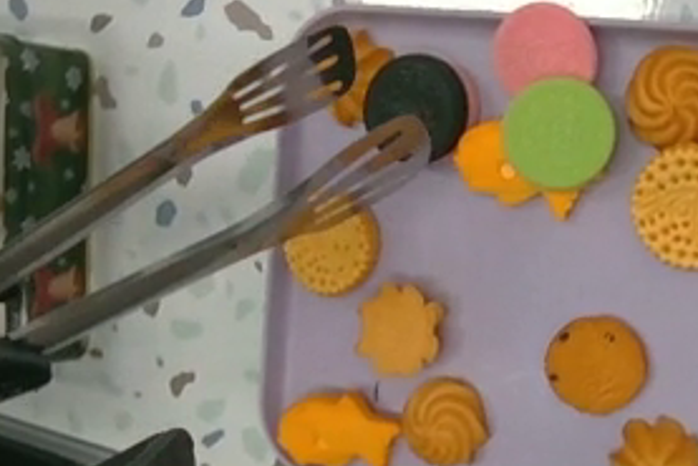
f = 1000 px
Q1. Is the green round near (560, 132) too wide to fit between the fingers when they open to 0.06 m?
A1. No

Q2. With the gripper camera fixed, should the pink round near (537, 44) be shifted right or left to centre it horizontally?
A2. left

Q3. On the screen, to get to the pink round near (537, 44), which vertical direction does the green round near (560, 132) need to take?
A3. up

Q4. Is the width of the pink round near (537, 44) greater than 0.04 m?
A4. No

